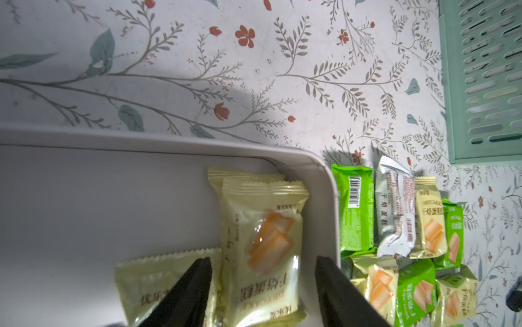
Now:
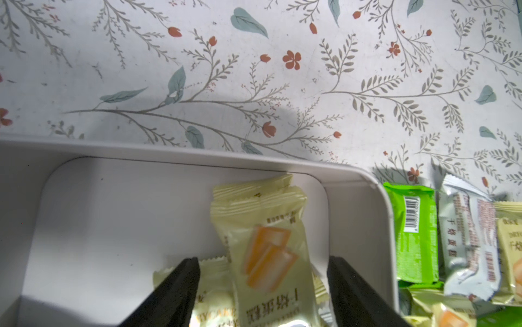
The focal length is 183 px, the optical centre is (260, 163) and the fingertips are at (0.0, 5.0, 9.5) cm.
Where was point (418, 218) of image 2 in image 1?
[359, 195]
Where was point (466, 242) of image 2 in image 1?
[394, 212]
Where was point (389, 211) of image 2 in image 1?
[335, 191]
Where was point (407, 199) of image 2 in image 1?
[351, 179]
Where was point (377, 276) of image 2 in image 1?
[326, 253]
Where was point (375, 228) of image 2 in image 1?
[323, 208]
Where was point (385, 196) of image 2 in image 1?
[332, 178]
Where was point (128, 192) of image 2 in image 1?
[40, 187]
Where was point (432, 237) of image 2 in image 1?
[370, 211]
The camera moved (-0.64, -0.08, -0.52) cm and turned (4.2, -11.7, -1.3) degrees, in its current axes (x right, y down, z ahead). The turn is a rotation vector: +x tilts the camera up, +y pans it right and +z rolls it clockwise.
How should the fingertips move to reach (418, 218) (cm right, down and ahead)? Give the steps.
In image 1: (359, 195)
Lens distortion: small
Corrected for the turn = (359, 195) rotated by (-4.2, 11.7, 1.3) degrees = (416, 218)
Disparity in x = 416 - 418 = -2 px, too small to triangulate
Depth ≈ 14.2 cm
Right of the camera ≈ 12.4 cm
Down from the camera ≈ 4.0 cm
From the fingertips = (right, down, depth) - fingertips = (12.4, 4.0, 14.2) - (0.0, 5.0, 9.5) = (12.4, -1.0, 4.7) cm
Between the fingers? no
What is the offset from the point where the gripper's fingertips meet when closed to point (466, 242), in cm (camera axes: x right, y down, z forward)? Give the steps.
In image 1: (394, 212)
Lens distortion: small
Corrected for the turn = (394, 212) rotated by (-4.2, 11.7, 1.3) degrees = (466, 243)
Disparity in y = 243 - 242 = 1 px, too small to triangulate
Depth ≈ 14.4 cm
Right of the camera ≈ 16.3 cm
Down from the camera ≈ 5.8 cm
From the fingertips = (right, down, depth) - fingertips = (16.3, 5.8, 14.4) - (0.0, 5.0, 9.5) = (16.3, 0.8, 4.9) cm
Between the fingers? no
